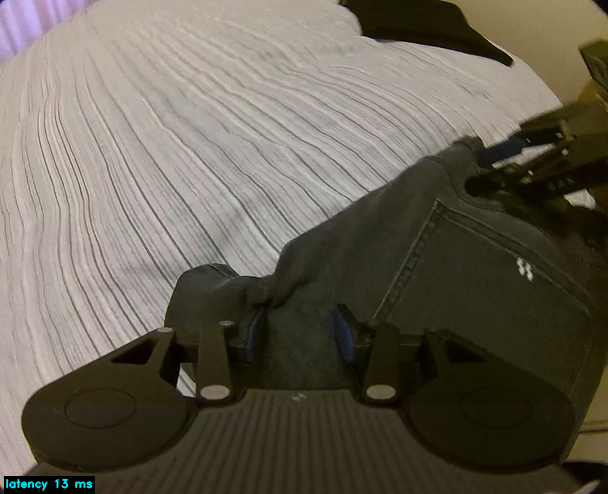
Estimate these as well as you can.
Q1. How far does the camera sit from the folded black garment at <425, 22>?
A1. 0.374m

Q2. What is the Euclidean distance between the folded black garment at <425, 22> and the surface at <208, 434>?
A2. 0.629m

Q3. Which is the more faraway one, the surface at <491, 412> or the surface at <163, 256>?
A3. the surface at <163, 256>

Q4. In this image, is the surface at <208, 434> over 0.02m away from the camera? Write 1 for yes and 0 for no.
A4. 1

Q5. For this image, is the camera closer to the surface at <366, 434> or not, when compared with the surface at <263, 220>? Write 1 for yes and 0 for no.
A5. 1

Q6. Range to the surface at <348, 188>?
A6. 0.226m

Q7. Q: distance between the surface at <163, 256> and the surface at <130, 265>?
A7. 0.033m

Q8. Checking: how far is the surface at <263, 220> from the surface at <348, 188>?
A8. 0.074m

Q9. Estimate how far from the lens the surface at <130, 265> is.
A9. 0.206m

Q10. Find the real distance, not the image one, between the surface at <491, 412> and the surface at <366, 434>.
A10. 0.032m

